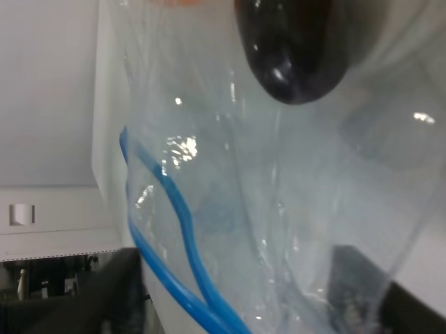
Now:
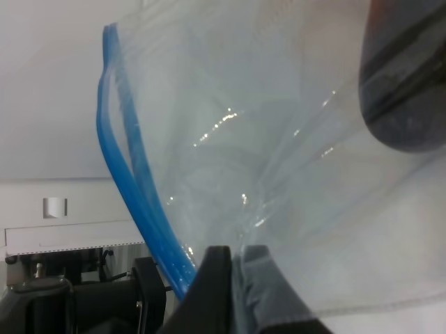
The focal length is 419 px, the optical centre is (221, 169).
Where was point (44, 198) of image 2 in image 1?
[11, 205]
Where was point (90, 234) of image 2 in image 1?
[59, 242]
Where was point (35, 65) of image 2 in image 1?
out of view
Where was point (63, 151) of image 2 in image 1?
[16, 157]
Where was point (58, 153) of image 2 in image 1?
[11, 159]
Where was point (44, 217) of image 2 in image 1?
[11, 224]
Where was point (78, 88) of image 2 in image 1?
[31, 92]
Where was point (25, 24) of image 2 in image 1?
out of view
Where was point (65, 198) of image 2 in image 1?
[33, 205]
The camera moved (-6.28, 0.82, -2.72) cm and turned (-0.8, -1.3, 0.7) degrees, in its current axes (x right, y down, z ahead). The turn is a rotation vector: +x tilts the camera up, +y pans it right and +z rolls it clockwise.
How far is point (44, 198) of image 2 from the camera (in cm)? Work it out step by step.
Match in image 1: (11, 205)
Lens distortion: small
Without the rotation = (11, 205) rotated by (0.8, 1.3, -0.7) degrees = (23, 201)
Shift in x = 23 − 44 = -21 px
Pixels from centre = 23 − 221 = -198 px
Depth = (focal length × move right − pixels from centre × move ahead) ÷ shift = (419 × (-6.28) − (-198) × (-2.72)) ÷ (-21) = (-2631.32 − 538.56) ÷ (-21) = -3169.88 ÷ (-21) = 150.9 cm
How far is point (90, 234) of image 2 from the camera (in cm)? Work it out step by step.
Match in image 1: (59, 242)
Lens distortion: small
Without the rotation = (59, 242) rotated by (0.8, 1.3, -0.7) degrees = (71, 237)
Shift in x = 71 − 90 = -19 px
Pixels from centre = 71 − 221 = -150 px
Depth = (focal length × move right − pixels from centre × move ahead) ÷ shift = (419 × (-6.28) − (-150) × (-2.72)) ÷ (-19) = (-2631.32 − 408) ÷ (-19) = -3039.32 ÷ (-19) = 160.0 cm
